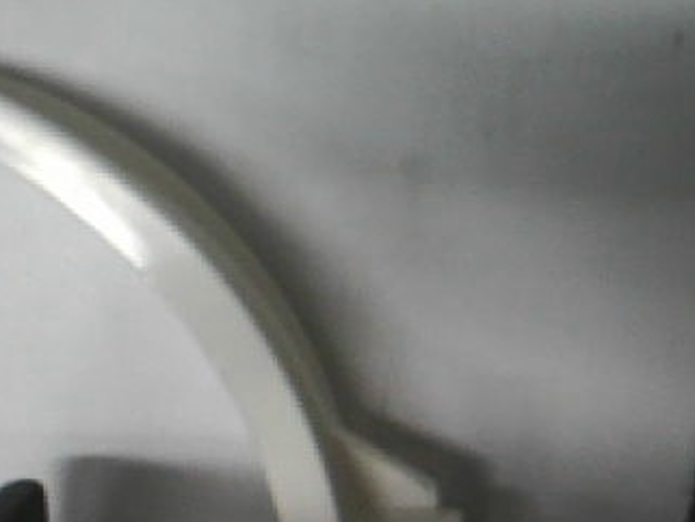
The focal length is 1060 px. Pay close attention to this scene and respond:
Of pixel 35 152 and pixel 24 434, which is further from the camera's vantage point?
pixel 24 434

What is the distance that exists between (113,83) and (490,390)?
59 millimetres

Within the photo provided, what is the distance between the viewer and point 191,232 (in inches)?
4.46

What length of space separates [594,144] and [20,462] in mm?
81

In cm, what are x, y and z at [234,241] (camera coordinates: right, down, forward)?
(-1.3, -0.2, 12.5)

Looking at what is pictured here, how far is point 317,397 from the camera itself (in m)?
0.122

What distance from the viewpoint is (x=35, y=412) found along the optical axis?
0.135 metres

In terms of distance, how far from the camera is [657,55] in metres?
0.126

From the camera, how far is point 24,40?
0.424 ft

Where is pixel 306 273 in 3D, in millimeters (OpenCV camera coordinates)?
(-5, 2, 131)

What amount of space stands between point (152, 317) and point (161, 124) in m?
0.024

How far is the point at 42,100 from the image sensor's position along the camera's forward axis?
12.0 centimetres

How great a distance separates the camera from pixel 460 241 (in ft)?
0.424

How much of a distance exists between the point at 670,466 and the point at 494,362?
0.025m

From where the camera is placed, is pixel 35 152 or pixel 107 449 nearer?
pixel 35 152

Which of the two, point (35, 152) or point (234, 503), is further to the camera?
point (234, 503)

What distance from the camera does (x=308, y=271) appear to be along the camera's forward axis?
0.428 ft

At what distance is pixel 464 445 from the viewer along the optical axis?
0.432ft

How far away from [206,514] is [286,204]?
40mm

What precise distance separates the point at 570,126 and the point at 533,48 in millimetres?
10

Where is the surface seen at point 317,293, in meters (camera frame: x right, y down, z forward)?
(-0.004, 0.004, 0.131)
